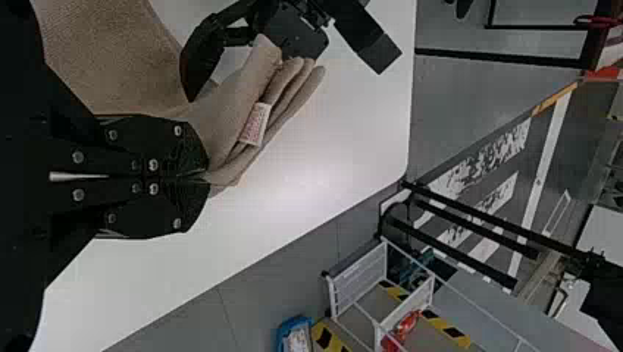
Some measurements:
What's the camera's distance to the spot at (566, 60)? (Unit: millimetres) It's about 1197mm away.
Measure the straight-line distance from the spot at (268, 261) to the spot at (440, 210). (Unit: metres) About 1.429m, straight-line.
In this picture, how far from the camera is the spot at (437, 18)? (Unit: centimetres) About 203.5cm from the camera.
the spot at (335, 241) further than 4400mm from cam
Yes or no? no
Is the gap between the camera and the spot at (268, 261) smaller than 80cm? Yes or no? no
